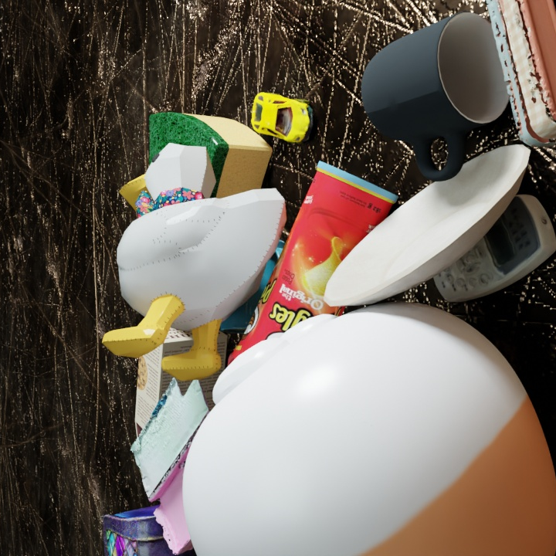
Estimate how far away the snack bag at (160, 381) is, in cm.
97.1
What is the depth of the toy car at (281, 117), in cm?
79.9
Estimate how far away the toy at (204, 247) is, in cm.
72.8
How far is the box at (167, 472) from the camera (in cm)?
85.8
